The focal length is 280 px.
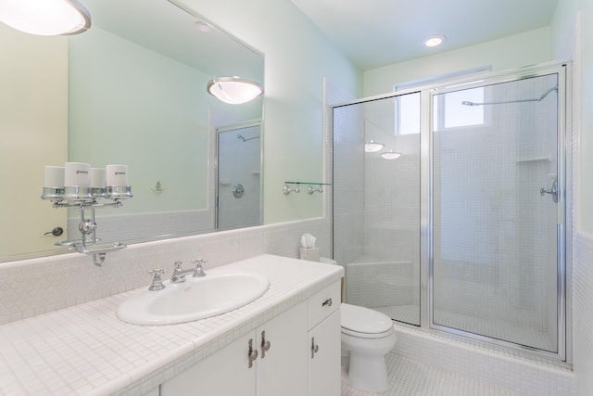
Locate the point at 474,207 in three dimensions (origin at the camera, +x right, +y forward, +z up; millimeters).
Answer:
(1339, 2127, -70)

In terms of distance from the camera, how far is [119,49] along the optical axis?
1.14 metres

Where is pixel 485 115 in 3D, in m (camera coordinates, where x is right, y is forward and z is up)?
(1.38, 2.07, 0.60)

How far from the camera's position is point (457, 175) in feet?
7.06

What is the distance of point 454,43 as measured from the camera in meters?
2.56

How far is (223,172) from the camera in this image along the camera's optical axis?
156cm

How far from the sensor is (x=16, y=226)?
88 cm

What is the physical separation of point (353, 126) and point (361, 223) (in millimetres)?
873

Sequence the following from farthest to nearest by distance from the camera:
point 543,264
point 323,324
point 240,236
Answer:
point 543,264
point 240,236
point 323,324

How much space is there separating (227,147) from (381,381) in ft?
5.51

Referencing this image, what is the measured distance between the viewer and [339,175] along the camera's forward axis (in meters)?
2.54

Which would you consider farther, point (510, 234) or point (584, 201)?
point (510, 234)

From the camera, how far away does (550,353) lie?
1.75 m

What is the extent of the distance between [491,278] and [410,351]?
81cm

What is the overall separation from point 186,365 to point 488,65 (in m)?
3.18

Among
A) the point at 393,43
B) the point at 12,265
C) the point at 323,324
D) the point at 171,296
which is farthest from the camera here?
the point at 393,43

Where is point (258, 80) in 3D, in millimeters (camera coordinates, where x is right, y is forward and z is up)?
(-236, 1738, 722)

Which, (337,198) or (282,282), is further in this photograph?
(337,198)

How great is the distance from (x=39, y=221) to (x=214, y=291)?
25.8 inches

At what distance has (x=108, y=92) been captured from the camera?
111 cm

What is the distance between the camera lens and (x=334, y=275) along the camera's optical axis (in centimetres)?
133

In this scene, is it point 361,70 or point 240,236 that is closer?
point 240,236

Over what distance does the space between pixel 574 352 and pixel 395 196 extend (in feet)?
4.60
